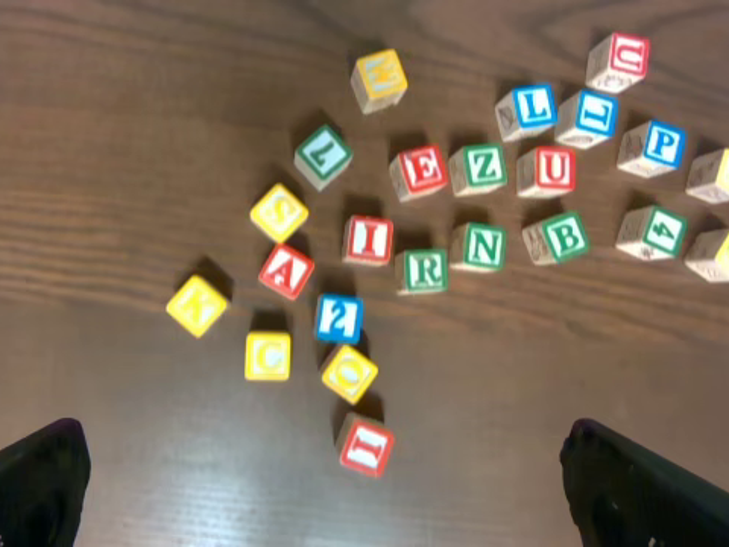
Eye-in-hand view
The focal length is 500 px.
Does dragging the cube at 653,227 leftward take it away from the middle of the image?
no

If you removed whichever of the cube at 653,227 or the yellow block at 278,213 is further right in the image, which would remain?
the yellow block

